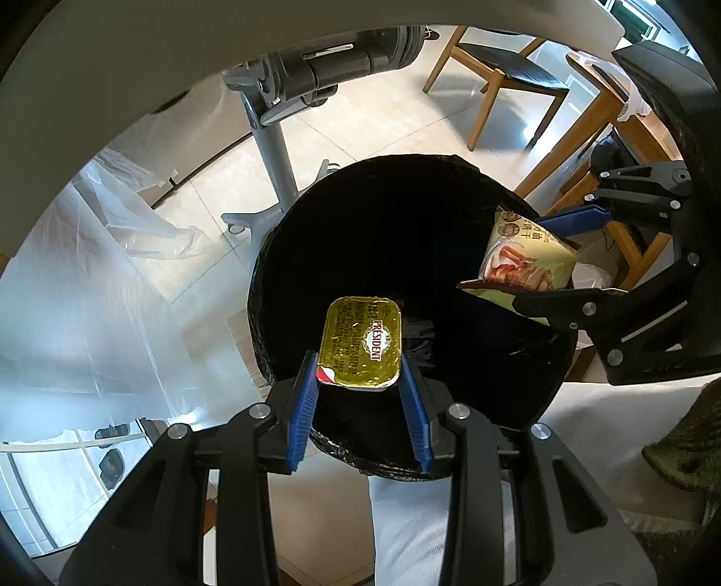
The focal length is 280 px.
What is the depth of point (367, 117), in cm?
111.2
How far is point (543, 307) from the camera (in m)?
0.112
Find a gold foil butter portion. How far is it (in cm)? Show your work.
Position in the image: (361, 342)
Edge pixels: (321, 340), (401, 345)
Span in the image = sqrt((401 - 321)**2 + (345 - 340)**2) = 80 px
Real span ~ 3.5 cm
Distance = focal length * real span / span in the image = 280 * 3.5 / 80 = 12.2 cm
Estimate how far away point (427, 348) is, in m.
0.351
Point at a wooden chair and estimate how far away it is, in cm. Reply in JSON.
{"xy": [500, 77], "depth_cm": 66.6}
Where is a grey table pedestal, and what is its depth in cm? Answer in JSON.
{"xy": [275, 148], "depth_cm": 48.8}
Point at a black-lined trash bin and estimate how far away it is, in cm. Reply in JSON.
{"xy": [279, 252], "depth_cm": 18.1}
